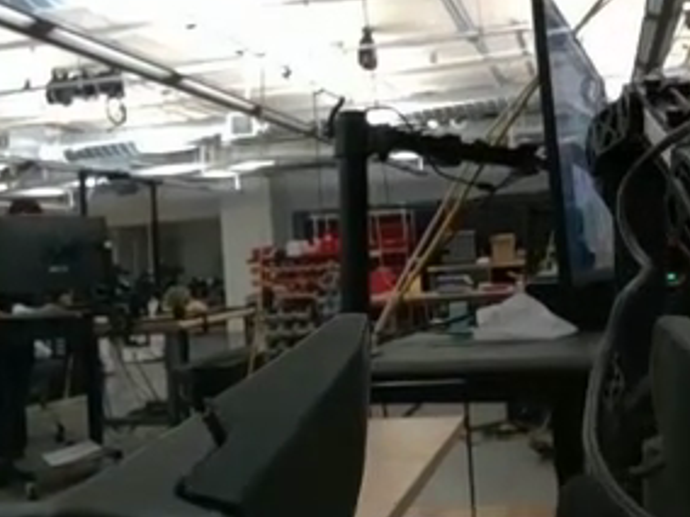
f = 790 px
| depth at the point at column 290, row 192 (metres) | 5.05 |
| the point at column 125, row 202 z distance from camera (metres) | 5.08 |
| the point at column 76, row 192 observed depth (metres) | 5.05 |
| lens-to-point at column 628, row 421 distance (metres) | 0.38 |
